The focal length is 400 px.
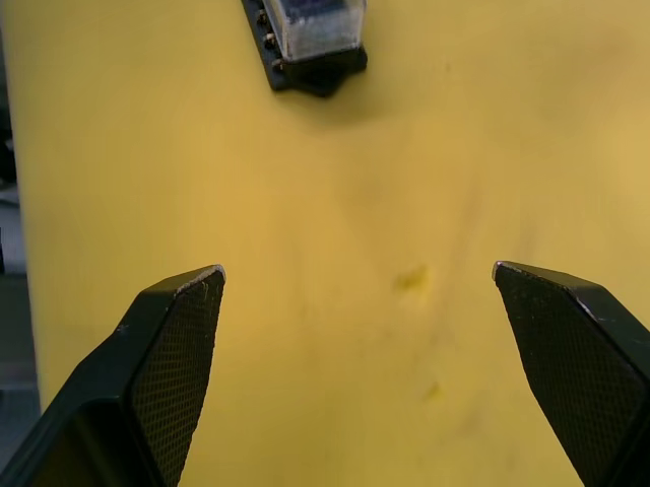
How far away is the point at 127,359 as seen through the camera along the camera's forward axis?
60mm

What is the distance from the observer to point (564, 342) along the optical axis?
74mm

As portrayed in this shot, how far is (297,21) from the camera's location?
6.49 inches

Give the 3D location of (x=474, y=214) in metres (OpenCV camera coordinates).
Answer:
(0.073, -0.013, 0.189)

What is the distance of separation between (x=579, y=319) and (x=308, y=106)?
162mm

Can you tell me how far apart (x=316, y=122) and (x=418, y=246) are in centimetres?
7.9

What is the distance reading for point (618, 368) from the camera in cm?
6.1

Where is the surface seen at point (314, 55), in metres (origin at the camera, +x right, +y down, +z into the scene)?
(-0.004, -0.087, 0.183)

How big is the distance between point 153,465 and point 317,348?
4.09 inches

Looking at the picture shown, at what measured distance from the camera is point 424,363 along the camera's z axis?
16.3cm

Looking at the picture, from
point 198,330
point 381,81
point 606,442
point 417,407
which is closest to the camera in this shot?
point 606,442

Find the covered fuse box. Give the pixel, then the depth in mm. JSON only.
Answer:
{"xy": [308, 41], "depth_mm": 175}

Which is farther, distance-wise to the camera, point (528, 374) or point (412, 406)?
point (412, 406)

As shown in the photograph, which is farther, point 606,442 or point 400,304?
point 400,304

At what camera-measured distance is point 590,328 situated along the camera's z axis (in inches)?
2.63

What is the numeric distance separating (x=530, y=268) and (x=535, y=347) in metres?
0.018

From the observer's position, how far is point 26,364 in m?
0.163

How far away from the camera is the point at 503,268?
100 millimetres
